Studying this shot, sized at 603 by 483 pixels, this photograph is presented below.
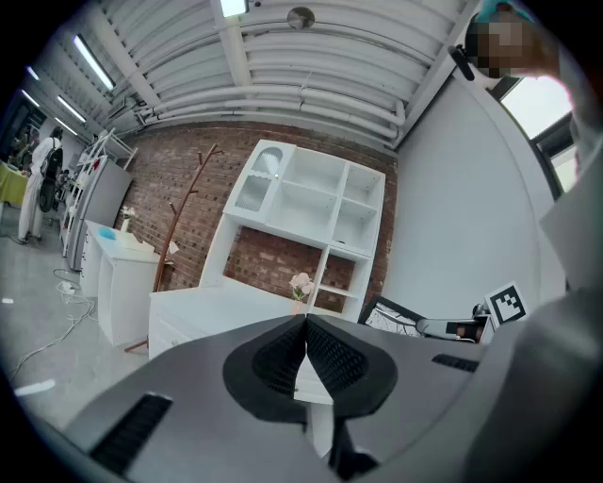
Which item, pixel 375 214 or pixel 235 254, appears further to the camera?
pixel 235 254

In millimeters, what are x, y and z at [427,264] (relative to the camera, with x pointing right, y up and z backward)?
(767, -133, -724)

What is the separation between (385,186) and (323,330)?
5.218 ft

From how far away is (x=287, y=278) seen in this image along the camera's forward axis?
1.109 m

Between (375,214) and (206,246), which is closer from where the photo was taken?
(375,214)

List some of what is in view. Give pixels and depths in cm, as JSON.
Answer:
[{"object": "desk", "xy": [212, 309], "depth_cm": 58.8}]

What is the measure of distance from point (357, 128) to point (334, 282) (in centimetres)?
158.4

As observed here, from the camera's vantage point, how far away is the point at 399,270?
98.8 cm

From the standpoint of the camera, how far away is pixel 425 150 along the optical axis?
87.9 cm

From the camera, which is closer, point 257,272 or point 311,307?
point 311,307

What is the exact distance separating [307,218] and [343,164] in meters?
0.501

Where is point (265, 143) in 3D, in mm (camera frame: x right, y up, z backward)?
(-303, 771, -954)

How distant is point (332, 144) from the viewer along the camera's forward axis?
53.51 inches

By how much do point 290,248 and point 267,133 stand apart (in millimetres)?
1363

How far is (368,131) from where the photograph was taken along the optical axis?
123.2 cm

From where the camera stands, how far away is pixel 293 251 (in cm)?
114.6

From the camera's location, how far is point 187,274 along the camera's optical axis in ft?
3.558

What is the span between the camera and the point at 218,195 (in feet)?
4.003
